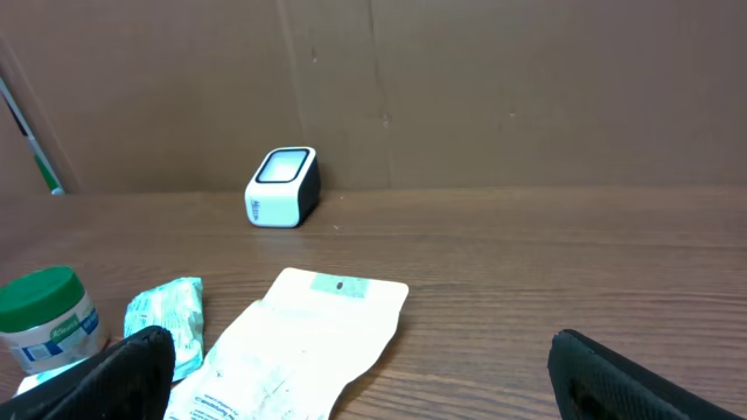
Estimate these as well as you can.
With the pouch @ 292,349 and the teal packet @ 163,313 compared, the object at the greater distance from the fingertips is the teal packet.
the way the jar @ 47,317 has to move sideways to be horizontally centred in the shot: right.
